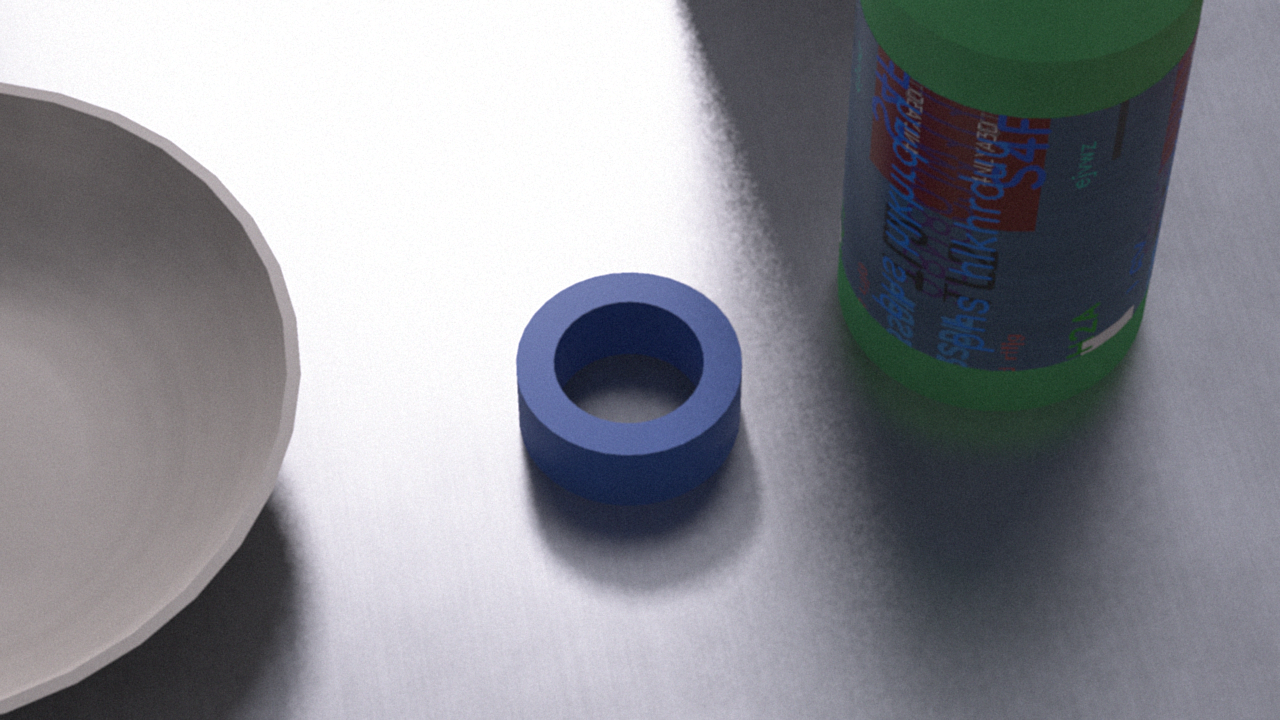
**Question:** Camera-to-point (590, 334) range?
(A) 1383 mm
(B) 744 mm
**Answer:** (B)

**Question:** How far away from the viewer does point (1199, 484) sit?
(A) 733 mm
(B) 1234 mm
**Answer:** (A)

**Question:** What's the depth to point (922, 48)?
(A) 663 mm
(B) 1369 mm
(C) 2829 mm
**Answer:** (A)

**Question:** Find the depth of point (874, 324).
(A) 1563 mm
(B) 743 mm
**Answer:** (B)

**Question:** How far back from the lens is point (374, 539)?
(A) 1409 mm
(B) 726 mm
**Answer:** (B)

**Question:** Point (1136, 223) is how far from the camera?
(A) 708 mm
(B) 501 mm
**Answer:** (A)

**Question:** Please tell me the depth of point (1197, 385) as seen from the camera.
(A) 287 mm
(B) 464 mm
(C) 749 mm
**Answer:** (C)

